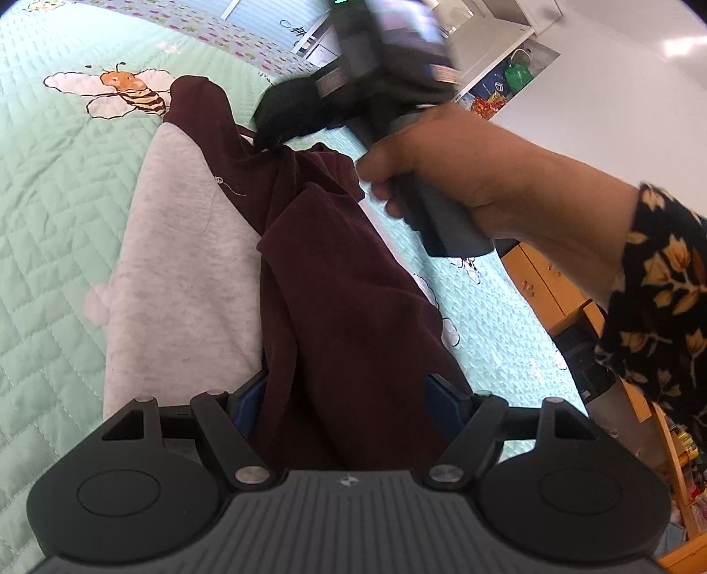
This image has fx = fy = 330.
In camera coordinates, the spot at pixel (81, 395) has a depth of 0.082 meters.
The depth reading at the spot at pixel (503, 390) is 0.320 meters.
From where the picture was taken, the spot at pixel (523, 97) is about 1.852 meters away.
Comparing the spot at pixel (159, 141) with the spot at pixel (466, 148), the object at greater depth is the spot at pixel (159, 141).
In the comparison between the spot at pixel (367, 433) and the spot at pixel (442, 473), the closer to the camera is the spot at pixel (442, 473).
